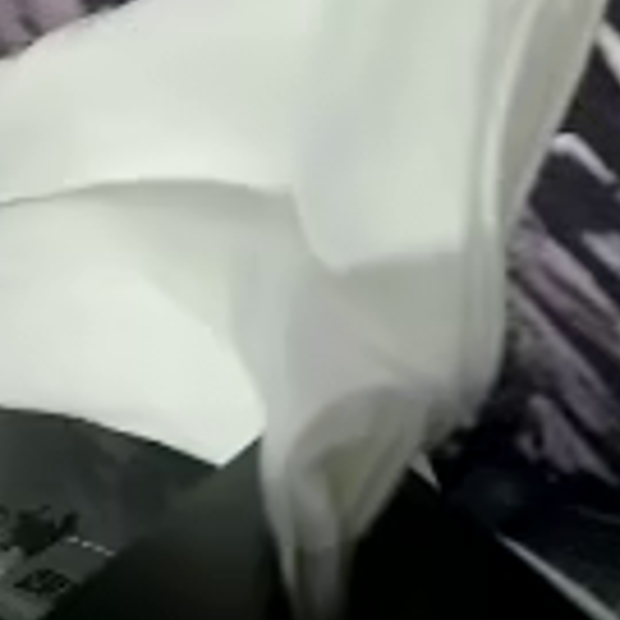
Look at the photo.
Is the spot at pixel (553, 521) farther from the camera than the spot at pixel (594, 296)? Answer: Yes.
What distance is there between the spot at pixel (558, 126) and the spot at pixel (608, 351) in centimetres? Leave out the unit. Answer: 6
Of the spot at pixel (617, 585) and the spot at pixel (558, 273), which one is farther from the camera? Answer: spot at pixel (617, 585)
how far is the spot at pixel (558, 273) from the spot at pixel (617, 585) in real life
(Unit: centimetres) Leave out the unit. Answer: 10
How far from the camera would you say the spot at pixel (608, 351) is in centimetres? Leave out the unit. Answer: 26
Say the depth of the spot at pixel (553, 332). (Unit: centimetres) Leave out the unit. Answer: 27
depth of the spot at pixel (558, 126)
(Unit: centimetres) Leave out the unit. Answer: 24
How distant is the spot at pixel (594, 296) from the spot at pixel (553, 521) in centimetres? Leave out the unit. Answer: 8
